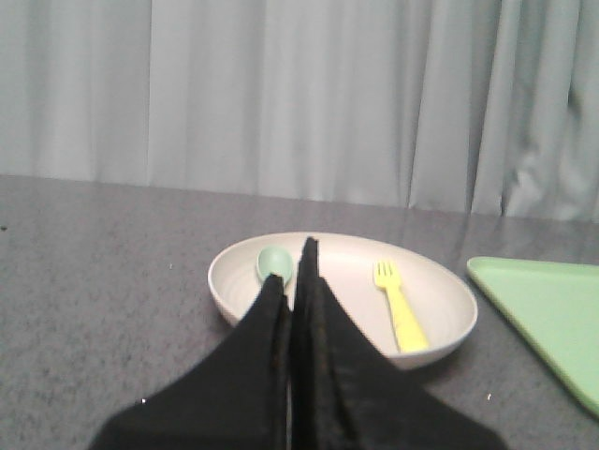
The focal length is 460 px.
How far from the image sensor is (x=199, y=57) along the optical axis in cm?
70.8

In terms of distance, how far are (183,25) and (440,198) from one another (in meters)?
0.493

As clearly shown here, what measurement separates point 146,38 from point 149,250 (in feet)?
1.206

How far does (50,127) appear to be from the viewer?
2.397 feet

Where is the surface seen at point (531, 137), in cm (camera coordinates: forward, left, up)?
(76.5, -38.2, 11.0)

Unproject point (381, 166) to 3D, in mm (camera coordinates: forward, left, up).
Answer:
(759, -134, 62)

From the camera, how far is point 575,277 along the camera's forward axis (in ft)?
1.725

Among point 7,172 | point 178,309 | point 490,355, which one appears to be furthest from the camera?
point 7,172

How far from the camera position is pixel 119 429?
0.052 metres

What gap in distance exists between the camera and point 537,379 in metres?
0.331

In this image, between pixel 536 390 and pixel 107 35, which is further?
pixel 107 35

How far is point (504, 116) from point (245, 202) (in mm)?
437

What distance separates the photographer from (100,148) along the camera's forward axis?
74.1cm

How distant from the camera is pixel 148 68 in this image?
27.95 inches

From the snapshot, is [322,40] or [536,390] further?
[322,40]

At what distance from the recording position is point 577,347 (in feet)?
1.225

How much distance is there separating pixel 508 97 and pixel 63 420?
72.2 centimetres

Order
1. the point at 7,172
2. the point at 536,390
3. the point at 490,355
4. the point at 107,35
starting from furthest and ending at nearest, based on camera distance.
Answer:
the point at 7,172 → the point at 107,35 → the point at 490,355 → the point at 536,390

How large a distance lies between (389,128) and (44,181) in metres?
0.560

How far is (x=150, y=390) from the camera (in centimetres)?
28.3

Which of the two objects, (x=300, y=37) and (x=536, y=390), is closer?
(x=536, y=390)

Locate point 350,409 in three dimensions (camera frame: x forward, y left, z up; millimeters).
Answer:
(62, -7, -27)

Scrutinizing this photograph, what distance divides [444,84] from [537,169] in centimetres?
22.2
